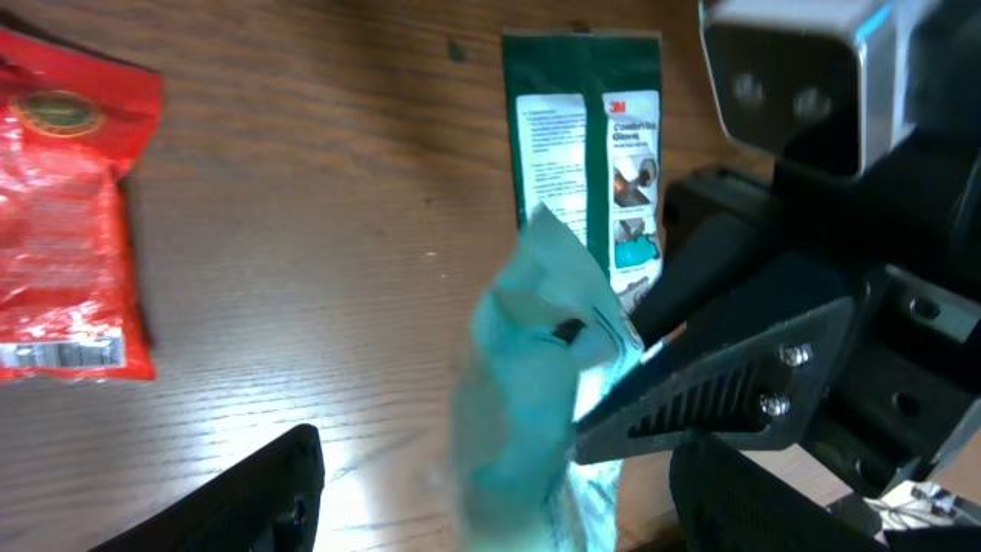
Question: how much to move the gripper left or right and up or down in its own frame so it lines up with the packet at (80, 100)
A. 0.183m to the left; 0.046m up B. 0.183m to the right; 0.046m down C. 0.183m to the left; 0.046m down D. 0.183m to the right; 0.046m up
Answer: A. 0.183m to the left; 0.046m up

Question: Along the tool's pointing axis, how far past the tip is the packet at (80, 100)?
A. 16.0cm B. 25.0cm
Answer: A. 16.0cm

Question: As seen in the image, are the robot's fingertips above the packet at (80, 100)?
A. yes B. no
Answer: B. no

